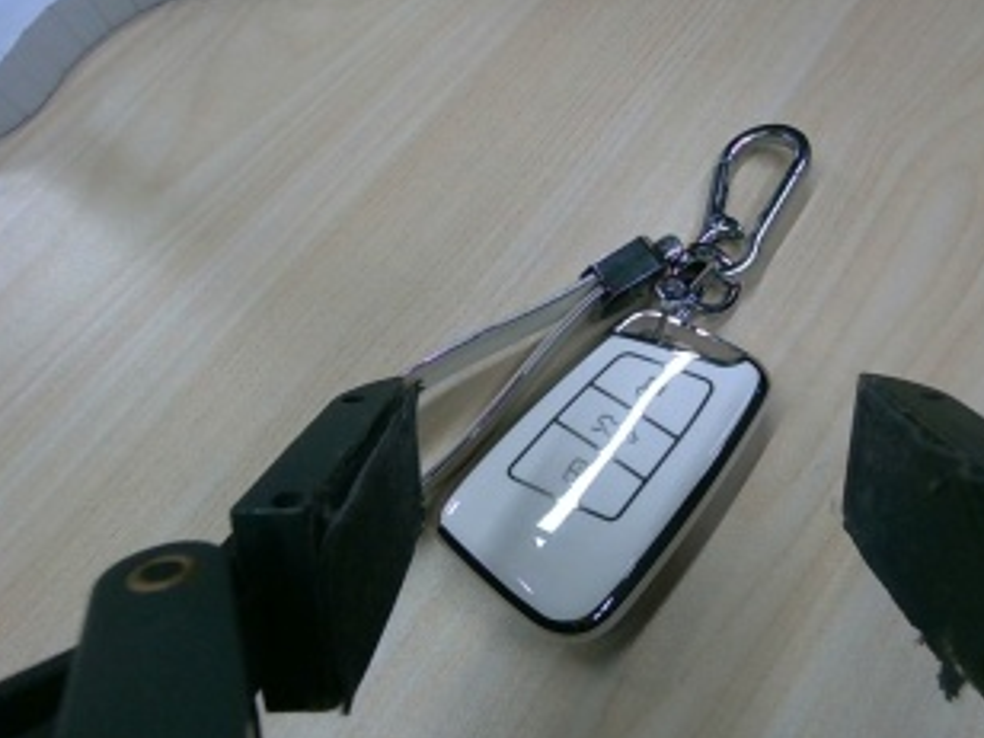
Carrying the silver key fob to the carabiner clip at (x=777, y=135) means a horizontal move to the right in the frame.
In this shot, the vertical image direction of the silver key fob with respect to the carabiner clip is down.
